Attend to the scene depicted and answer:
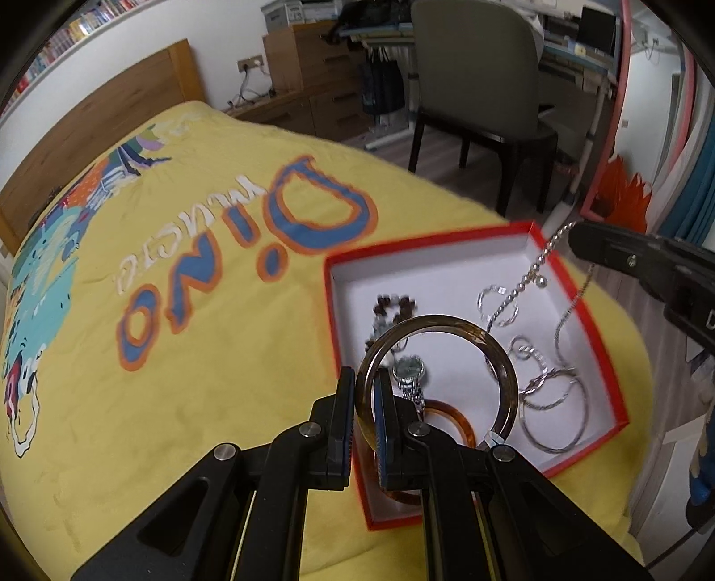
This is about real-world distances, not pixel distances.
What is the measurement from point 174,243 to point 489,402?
0.424 meters

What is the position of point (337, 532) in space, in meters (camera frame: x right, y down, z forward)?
(-0.018, 0.155, 0.139)

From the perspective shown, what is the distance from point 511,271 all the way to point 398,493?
0.219 m

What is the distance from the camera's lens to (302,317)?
0.232 m

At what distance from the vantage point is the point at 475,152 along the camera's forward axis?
1345 mm

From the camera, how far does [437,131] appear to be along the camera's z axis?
1.544m

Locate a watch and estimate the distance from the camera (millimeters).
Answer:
(408, 369), 196 millimeters

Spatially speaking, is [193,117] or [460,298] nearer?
[460,298]

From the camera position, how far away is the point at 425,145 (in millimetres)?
1421

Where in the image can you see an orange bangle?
[451,418]

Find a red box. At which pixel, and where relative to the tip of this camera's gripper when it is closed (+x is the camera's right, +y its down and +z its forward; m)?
(332,313), offset (-0.023, -0.028, 0.072)

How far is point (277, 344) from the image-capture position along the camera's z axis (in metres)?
0.220

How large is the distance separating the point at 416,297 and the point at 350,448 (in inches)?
6.89

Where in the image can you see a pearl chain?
(531, 273)

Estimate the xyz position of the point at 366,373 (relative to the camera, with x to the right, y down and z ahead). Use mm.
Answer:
(1, 30, 115)

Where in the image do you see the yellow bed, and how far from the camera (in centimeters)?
[201, 379], 20.7 centimeters

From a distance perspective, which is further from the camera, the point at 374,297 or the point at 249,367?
the point at 374,297

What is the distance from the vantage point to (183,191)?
0.425 meters

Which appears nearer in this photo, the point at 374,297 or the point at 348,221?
the point at 374,297

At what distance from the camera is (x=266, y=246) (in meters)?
0.280

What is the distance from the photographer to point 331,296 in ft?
0.698

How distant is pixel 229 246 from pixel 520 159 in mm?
808
